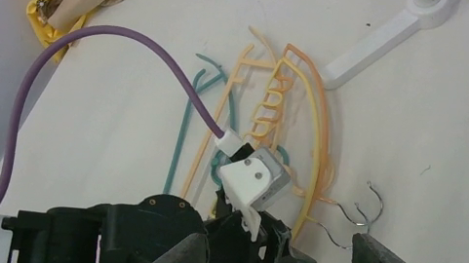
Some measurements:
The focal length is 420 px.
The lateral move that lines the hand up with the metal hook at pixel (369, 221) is 10.4 cm right.
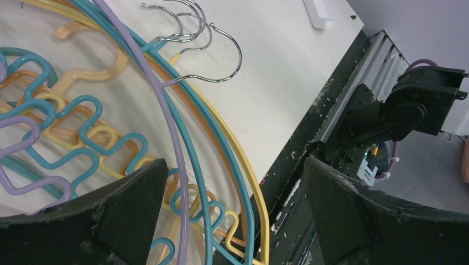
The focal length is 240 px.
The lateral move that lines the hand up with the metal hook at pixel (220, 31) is 2.1 cm left.
